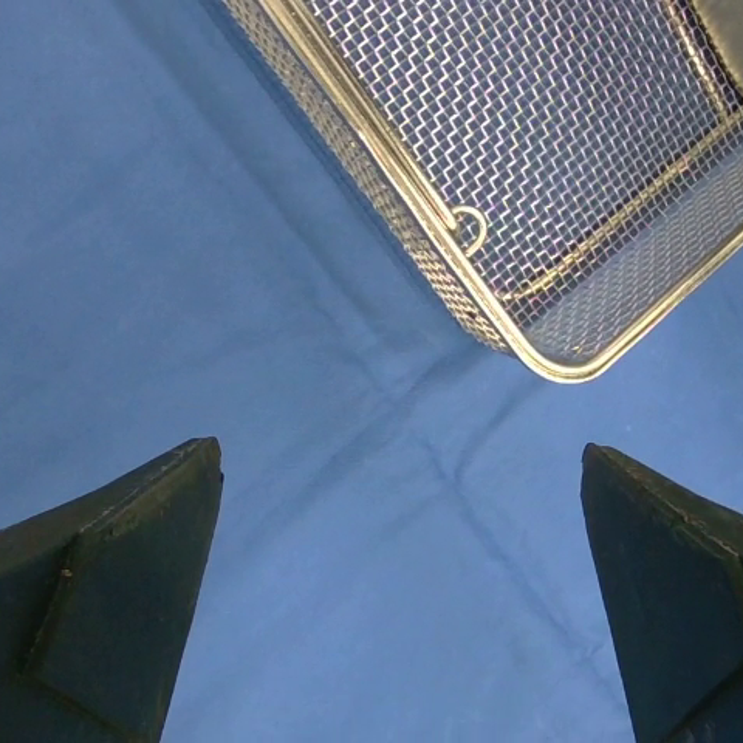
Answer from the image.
How far from the camera would you say the blue cloth seen at 79,274 is? Round it.
Somewhere near 0.25 metres.
How much left-right adjustment before the fingers are lined up with the blue cloth seen at 79,274? Round it.
It comes to 0.12 metres left.
